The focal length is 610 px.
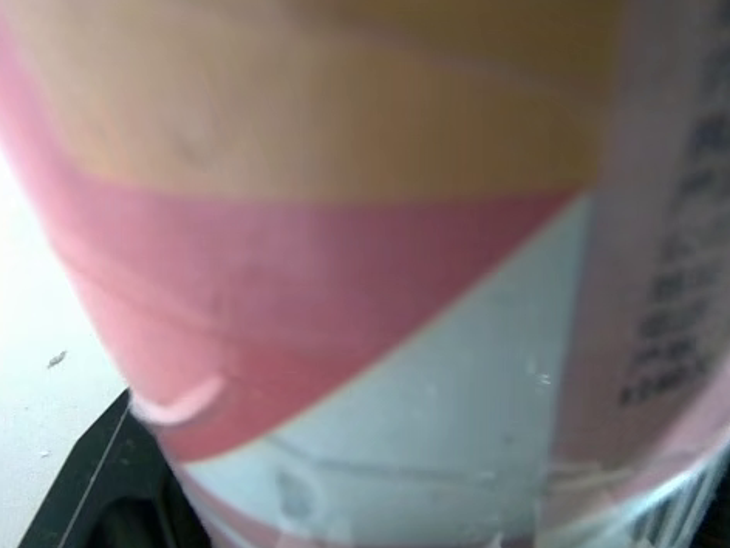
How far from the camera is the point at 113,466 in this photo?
0.066m

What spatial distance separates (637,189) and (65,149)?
0.052 meters

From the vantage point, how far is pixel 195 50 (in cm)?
4.2

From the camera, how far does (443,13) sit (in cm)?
3.6

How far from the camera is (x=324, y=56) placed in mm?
37

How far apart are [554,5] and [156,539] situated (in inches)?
2.48

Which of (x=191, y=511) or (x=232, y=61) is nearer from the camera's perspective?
(x=232, y=61)

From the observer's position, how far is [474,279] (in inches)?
1.68

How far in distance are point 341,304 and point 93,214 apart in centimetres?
2.9

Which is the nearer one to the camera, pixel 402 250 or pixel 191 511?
pixel 402 250

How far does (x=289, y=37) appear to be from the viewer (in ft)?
0.124

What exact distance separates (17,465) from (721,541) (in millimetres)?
125

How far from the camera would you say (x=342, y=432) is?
2.02 inches

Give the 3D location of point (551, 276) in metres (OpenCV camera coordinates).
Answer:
(0.013, 0.000, 0.043)

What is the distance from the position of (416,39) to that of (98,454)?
0.057m

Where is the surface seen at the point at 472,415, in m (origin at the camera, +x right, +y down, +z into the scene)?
(0.009, 0.011, 0.049)

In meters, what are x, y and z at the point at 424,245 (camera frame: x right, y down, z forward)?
(0.004, -0.002, 0.041)

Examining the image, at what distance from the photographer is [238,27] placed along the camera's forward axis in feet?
0.127

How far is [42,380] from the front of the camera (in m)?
0.133

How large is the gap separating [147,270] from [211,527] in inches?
1.18
